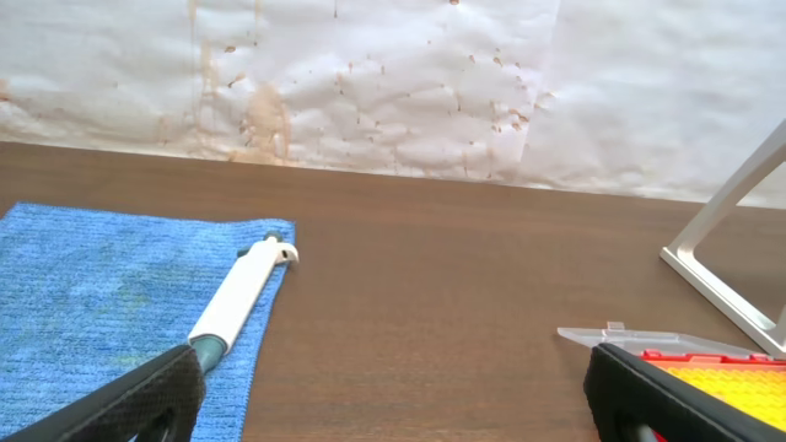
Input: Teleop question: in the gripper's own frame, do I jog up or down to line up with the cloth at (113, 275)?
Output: down
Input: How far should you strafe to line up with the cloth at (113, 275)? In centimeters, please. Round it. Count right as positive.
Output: -25
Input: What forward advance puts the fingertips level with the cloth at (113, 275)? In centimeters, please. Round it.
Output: 20
